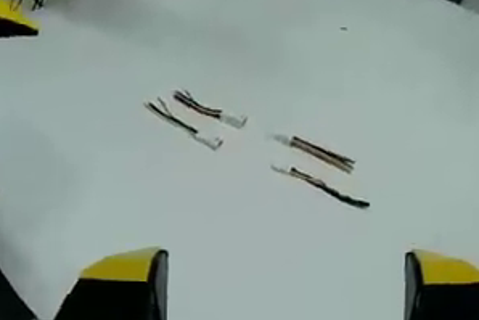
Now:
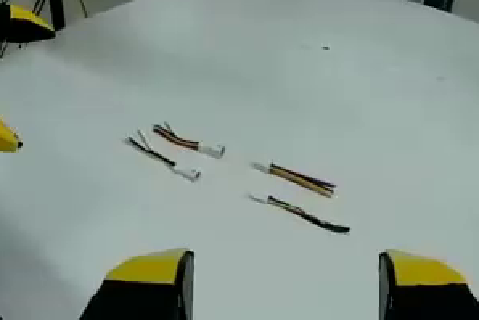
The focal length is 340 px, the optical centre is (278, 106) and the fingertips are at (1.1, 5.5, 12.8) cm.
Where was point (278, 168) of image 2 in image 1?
[300, 141]
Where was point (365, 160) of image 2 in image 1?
[383, 139]
